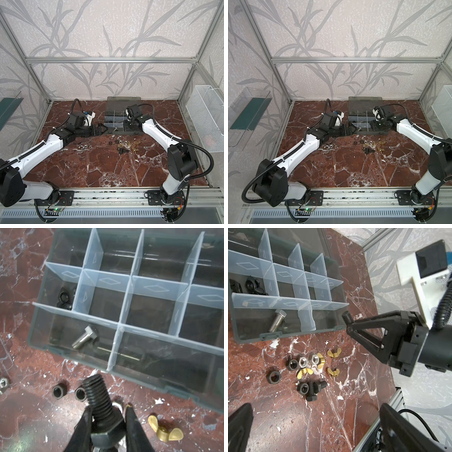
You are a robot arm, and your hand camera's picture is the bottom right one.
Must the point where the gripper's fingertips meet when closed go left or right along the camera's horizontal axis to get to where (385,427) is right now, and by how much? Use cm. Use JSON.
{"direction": "right", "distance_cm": 4.9}

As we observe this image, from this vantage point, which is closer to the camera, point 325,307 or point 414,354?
point 414,354

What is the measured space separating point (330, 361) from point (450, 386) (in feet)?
1.834

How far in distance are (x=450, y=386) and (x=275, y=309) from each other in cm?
74.3

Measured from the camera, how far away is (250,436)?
0.193 m

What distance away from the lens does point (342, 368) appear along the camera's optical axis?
406mm

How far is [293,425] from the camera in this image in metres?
0.255

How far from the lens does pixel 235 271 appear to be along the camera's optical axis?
20.0 centimetres

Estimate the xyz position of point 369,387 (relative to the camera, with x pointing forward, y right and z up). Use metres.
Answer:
(0.509, 0.106, -0.169)

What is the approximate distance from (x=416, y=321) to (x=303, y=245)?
357mm

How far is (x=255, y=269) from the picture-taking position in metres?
0.212

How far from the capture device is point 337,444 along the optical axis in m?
0.344

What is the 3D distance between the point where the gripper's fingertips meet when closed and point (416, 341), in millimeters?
139

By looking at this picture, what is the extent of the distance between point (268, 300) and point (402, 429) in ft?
0.782

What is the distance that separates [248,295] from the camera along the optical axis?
0.560 feet

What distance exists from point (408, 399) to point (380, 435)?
0.330 meters

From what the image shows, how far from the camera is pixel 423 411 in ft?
2.297

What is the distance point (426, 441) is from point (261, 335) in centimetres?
21.4

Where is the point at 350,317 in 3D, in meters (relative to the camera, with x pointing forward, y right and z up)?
(0.227, 0.016, 0.037)

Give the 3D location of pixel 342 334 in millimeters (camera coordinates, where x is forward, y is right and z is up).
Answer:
(434, 5, 19)

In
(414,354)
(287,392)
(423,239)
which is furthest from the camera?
(423,239)

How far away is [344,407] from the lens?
0.386 metres

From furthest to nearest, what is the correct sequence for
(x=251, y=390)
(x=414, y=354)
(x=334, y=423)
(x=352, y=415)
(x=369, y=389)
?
(x=369, y=389)
(x=352, y=415)
(x=334, y=423)
(x=251, y=390)
(x=414, y=354)

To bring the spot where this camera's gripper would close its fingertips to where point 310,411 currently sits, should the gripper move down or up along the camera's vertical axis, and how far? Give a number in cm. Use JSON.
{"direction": "down", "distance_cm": 11.0}

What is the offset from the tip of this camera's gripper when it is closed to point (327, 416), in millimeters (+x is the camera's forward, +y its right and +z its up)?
(239, -16, -138)

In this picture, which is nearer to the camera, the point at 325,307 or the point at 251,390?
the point at 251,390
